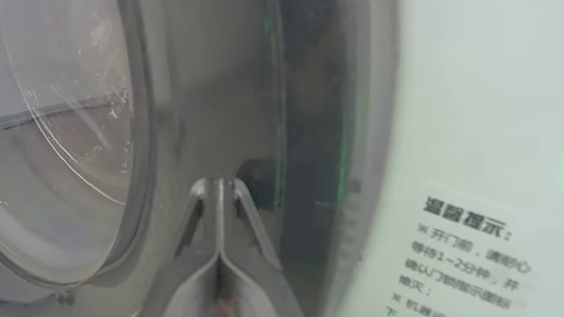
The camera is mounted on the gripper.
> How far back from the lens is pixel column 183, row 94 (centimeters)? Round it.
Close to 12cm.
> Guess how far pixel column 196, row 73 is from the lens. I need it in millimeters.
About 121mm from the camera.
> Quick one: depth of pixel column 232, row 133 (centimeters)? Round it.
Maybe 12cm.
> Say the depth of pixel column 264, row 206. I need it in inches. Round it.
The depth is 5in.
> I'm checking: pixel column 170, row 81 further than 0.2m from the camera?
no
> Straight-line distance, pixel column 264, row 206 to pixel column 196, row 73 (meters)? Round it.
I get 0.04m.
